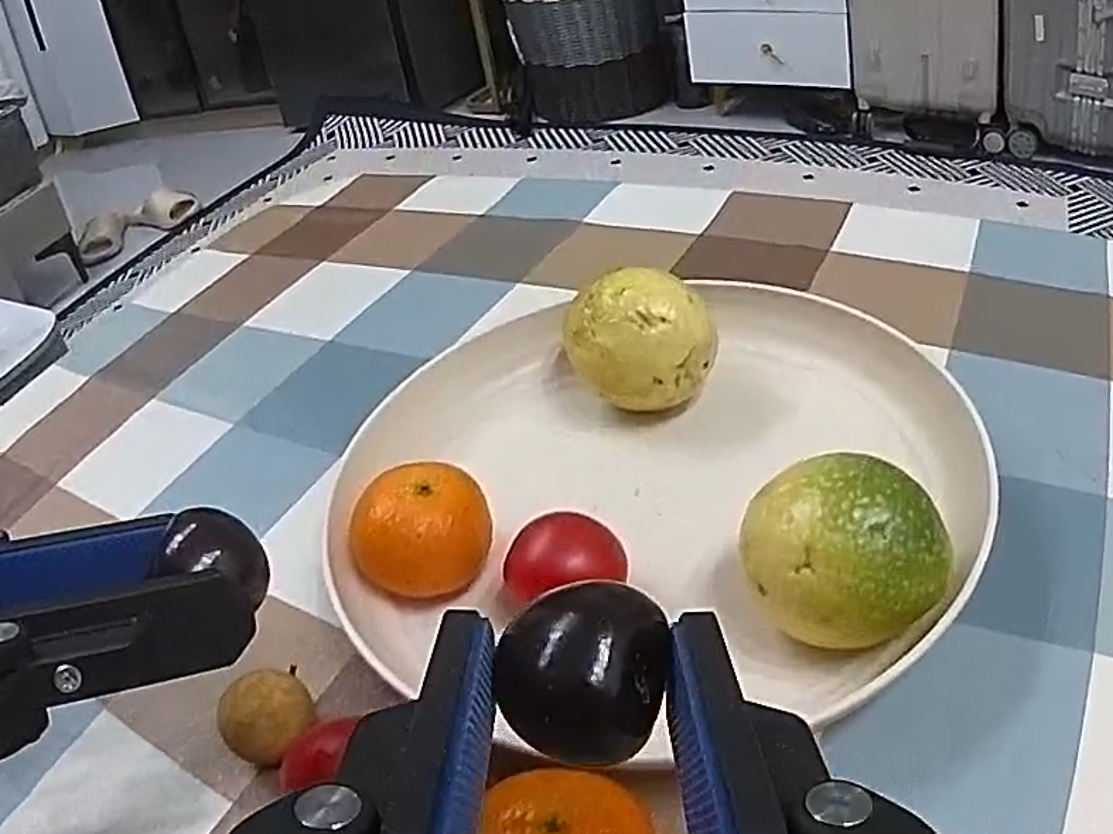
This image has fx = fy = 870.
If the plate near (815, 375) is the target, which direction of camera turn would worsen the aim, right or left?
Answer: left
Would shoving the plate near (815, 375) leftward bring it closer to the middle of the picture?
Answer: yes
